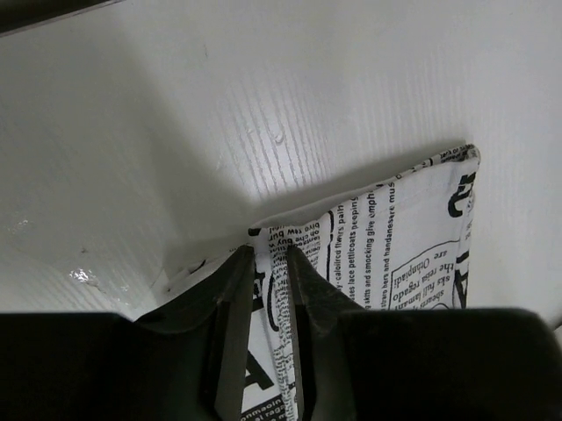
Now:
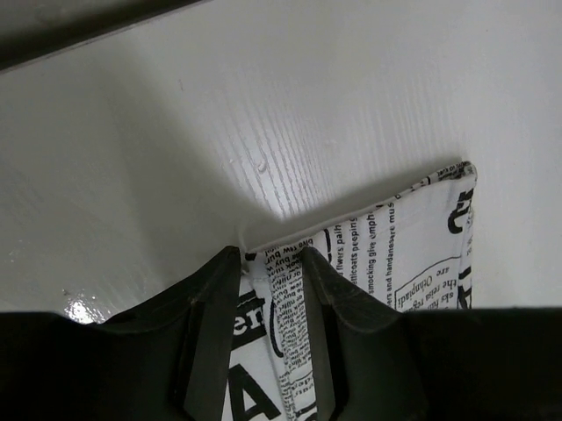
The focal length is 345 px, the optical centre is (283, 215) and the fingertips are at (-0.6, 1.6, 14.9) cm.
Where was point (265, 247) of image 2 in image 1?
[271, 220]
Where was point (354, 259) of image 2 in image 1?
[352, 237]
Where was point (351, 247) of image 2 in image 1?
[351, 226]
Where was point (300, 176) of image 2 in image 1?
[316, 150]
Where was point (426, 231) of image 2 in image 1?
[425, 213]
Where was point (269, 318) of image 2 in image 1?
[267, 292]
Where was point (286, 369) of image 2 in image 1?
[281, 343]
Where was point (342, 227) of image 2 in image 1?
[344, 207]
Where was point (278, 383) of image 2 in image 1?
[273, 356]
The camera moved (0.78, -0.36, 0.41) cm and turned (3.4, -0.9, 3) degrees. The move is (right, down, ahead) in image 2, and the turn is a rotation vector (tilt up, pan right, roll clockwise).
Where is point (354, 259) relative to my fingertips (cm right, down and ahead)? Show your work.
Match in image 1: (352, 237)
Lens distortion: small
Corrected for the turn = (352, 237) rotated by (-3.4, 0.9, -3) degrees = (360, 254)
Shift in x = 360 - 354 = 6 px, too small to triangulate
Depth ≈ 16.7 cm
Right of the camera = (x - centre x) · depth / focal length = (354 - 283) · 16.7 / 345 = 3.4 cm
Down from the camera = (y - centre y) · depth / focal length = (259 - 215) · 16.7 / 345 = 2.1 cm
Offset = (right, down, depth) - fingertips = (3.4, 2.1, 16.7) - (-0.6, 1.6, 14.9) = (4.0, 0.5, 1.8) cm
Between the fingers? maybe
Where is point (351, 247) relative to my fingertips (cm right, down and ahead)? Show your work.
Match in image 1: (351, 226)
Lens distortion: small
Corrected for the turn = (351, 226) rotated by (-3.4, 0.9, -3) degrees = (358, 243)
Shift in x = 358 - 351 = 7 px, too small to triangulate
Depth ≈ 16.3 cm
Right of the camera = (x - centre x) · depth / focal length = (351 - 283) · 16.3 / 345 = 3.2 cm
Down from the camera = (y - centre y) · depth / focal length = (247 - 215) · 16.3 / 345 = 1.5 cm
Offset = (right, down, depth) - fingertips = (3.2, 1.5, 16.3) - (-0.6, 1.6, 14.9) = (3.8, -0.1, 1.4) cm
Between the fingers? maybe
